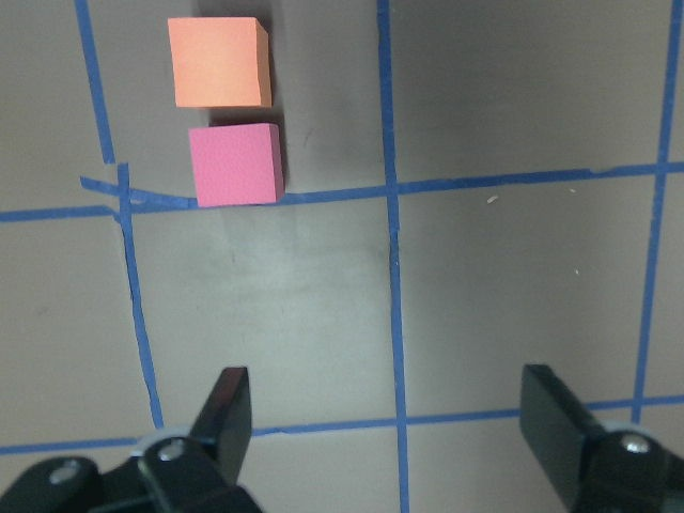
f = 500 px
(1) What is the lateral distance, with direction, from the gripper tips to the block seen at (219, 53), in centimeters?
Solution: 11.2cm to the left, approximately.
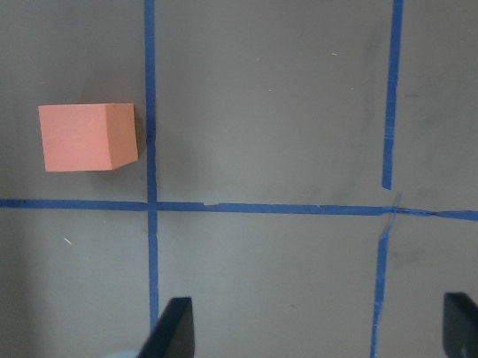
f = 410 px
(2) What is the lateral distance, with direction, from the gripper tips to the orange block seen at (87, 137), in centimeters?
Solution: 18.8cm to the left, approximately.
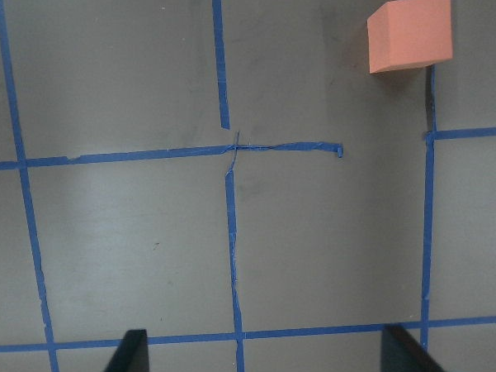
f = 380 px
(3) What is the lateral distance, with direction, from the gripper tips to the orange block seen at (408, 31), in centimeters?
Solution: 15.6cm to the right, approximately.
